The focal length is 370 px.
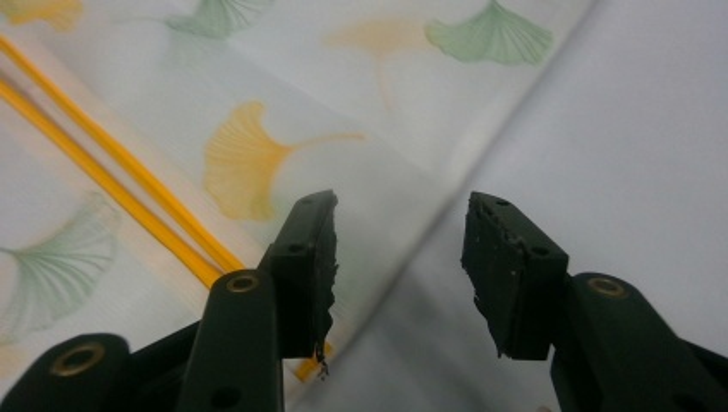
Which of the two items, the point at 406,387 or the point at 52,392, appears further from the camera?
the point at 406,387

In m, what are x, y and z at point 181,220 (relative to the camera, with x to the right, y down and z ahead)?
(-0.067, 0.006, 0.138)

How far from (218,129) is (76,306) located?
0.08 metres

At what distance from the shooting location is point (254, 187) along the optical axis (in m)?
0.14

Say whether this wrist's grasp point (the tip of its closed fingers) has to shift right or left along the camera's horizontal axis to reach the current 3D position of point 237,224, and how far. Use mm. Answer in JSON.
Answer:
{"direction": "left", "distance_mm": 55}

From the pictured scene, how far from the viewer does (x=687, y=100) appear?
0.533 feet

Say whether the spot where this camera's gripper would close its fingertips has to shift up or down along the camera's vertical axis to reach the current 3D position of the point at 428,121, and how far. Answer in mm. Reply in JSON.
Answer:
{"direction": "up", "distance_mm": 42}

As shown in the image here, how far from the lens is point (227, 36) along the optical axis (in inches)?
7.06

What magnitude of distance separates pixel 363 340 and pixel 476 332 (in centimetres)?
3.7

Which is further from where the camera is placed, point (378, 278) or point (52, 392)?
point (378, 278)

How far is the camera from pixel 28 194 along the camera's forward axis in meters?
0.14

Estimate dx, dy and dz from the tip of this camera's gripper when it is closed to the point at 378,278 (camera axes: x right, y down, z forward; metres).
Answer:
(-0.004, 0.019, 0.016)

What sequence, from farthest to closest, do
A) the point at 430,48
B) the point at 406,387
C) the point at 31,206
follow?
the point at 430,48, the point at 31,206, the point at 406,387

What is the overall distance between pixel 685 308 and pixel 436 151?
0.329 feet

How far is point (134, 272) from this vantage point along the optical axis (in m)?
0.13

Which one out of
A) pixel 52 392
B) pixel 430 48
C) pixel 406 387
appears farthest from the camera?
pixel 430 48

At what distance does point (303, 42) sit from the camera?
0.18m

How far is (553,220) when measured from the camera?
0.14 metres

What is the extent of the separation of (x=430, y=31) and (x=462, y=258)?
114mm

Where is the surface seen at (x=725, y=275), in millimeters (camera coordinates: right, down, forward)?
(126, 24, 130)

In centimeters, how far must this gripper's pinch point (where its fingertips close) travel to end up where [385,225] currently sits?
2.5

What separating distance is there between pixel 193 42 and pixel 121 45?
3.4cm

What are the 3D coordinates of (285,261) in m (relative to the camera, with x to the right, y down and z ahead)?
(-0.015, 0.011, 0.074)

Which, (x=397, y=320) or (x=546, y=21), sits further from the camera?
(x=546, y=21)

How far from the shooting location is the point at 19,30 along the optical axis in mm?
181

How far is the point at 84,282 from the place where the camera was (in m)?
0.13

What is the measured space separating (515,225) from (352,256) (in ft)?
0.21
